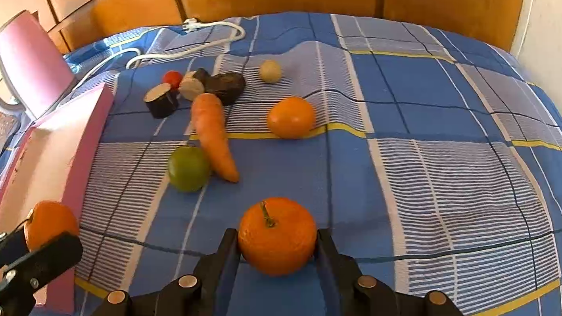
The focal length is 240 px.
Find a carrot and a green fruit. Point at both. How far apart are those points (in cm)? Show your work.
Carrot: at (207, 112), depth ≈ 19.6 cm
Green fruit: at (187, 165), depth ≈ 16.1 cm
Offset in the image plane ≈ 4.6 cm
Depth offset = 19.6 − 16.1 = 3.5 cm
Total distance = √(offset in the image plane² + depth offset²) = √(4.6² + 3.5²) = 5.8 cm
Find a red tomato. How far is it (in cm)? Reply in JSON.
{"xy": [172, 76], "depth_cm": 26.1}
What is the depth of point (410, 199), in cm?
14.8
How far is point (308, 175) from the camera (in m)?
0.17
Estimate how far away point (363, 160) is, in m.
0.17
